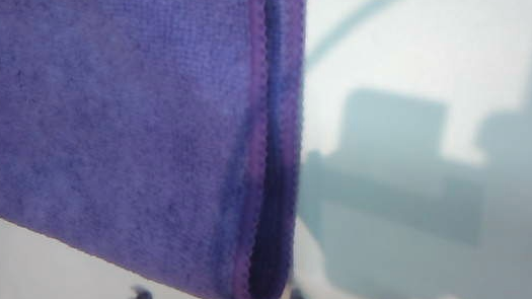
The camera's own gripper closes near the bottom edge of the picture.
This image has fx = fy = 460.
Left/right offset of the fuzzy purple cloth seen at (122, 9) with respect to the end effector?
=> Left by 4.0 cm.
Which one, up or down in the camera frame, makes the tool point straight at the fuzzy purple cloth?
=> Up.
